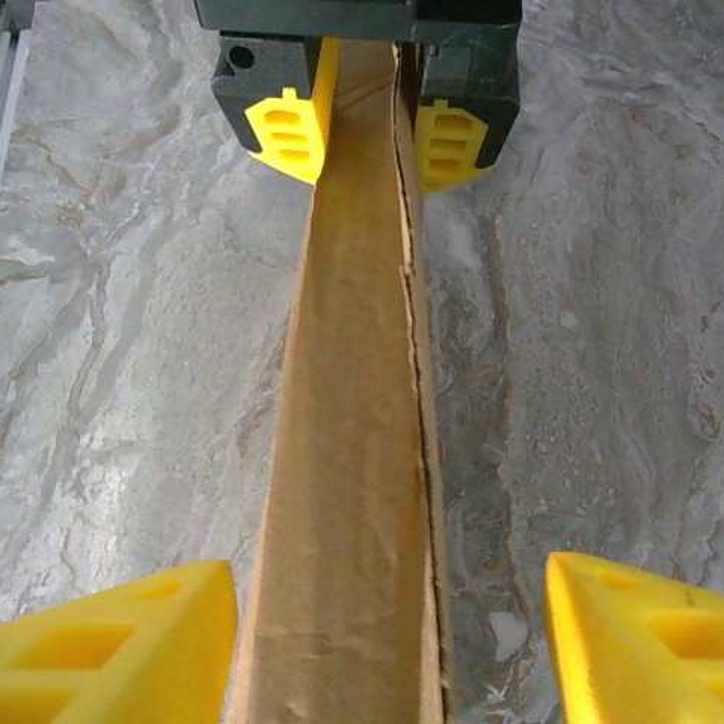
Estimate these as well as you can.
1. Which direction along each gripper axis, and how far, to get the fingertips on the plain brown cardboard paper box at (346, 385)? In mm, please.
Looks like 10 millimetres to the left, 4 millimetres up and 62 millimetres forward.
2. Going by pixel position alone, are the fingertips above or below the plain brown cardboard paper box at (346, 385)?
In the picture, the fingertips are below the plain brown cardboard paper box at (346, 385).
